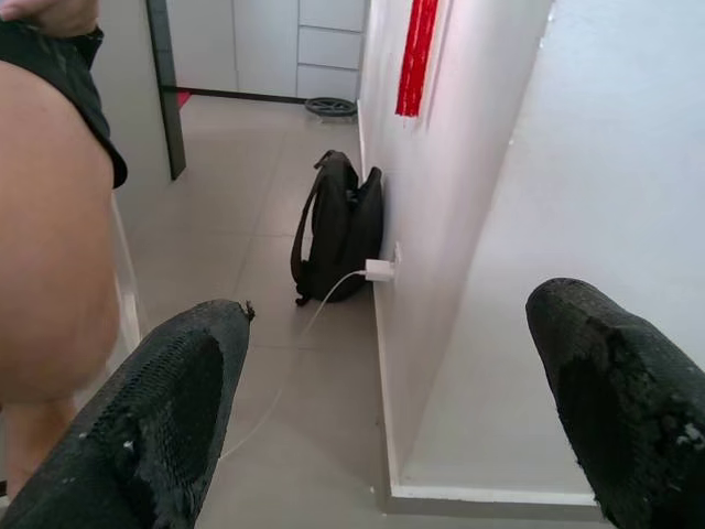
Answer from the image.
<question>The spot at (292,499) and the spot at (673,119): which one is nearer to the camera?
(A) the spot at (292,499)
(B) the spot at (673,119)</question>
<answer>B</answer>
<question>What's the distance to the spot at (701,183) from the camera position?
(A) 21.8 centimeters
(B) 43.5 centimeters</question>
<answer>B</answer>
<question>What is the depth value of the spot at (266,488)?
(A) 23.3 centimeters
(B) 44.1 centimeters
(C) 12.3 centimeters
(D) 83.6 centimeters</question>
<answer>D</answer>
